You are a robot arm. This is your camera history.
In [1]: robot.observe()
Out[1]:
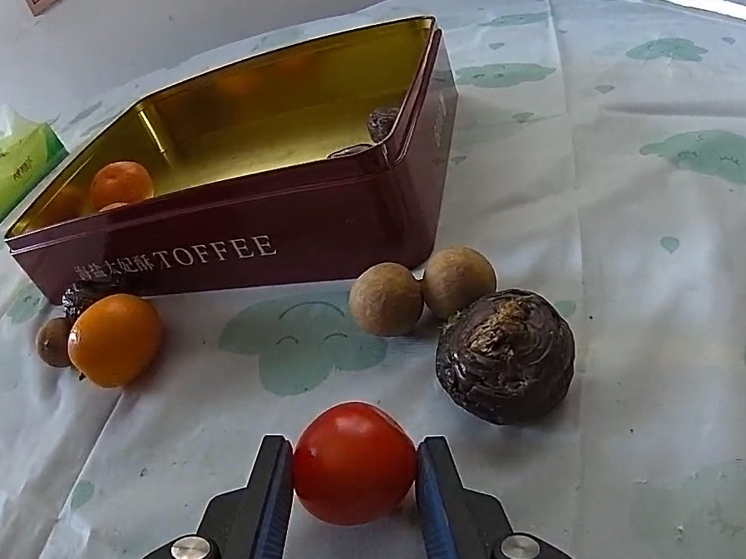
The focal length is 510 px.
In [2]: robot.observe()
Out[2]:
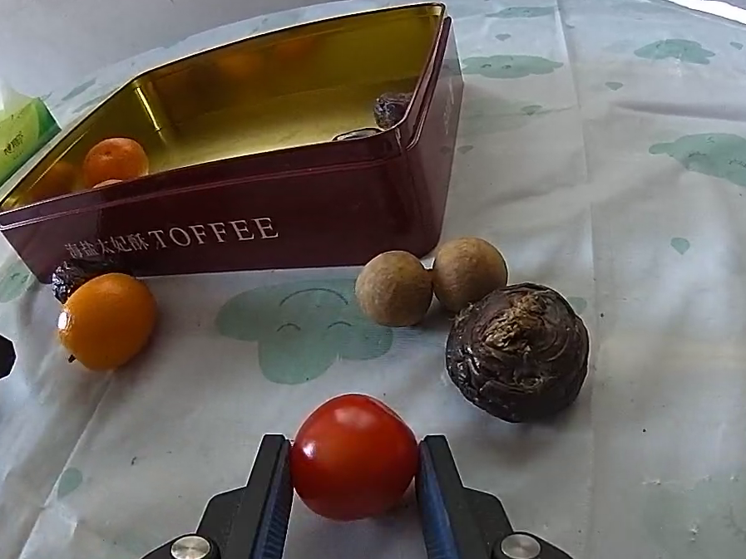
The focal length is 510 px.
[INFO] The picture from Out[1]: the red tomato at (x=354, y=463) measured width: 2.8 cm
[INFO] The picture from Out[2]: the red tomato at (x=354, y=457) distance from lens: 10.6 cm
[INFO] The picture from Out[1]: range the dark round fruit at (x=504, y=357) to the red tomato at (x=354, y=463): 4.6 cm
